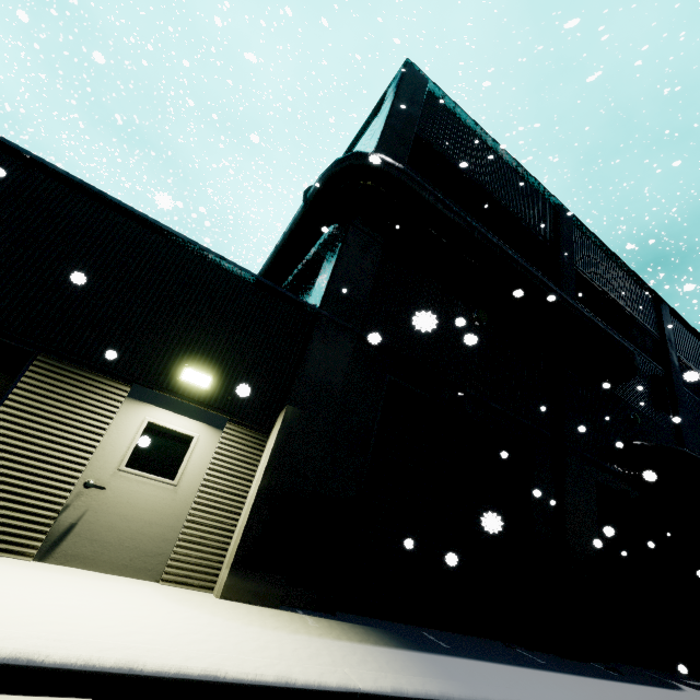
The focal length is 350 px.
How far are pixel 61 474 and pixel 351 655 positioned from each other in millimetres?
4301

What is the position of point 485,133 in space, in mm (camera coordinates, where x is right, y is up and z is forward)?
(4900, 7835, 12695)

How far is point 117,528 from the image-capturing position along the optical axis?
4742mm

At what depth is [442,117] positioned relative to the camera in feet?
39.0

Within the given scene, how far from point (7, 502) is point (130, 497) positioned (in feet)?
4.23

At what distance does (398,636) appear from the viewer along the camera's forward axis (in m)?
5.66

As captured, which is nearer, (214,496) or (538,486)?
(214,496)

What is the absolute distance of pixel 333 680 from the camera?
3277 millimetres

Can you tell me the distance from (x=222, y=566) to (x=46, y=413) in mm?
3228

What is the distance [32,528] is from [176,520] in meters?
1.62

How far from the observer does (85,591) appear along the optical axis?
3797 mm

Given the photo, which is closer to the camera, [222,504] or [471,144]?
[222,504]

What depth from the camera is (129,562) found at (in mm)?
4707

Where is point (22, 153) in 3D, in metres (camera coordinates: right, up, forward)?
(-4.82, 2.89, 5.15)

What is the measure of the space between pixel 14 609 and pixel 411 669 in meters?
4.20

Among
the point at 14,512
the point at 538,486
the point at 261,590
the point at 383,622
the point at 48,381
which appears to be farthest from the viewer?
the point at 538,486

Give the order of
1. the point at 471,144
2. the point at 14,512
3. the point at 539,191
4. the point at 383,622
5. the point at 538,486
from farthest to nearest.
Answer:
the point at 539,191 → the point at 471,144 → the point at 538,486 → the point at 383,622 → the point at 14,512

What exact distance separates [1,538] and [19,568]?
0.52 m

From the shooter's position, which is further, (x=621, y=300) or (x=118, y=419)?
(x=621, y=300)

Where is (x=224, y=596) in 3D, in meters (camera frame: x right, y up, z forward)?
(-1.76, -3.47, 4.92)

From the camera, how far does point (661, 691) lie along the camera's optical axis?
7.26m

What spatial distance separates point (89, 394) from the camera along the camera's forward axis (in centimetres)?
495

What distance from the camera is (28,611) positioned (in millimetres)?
3006
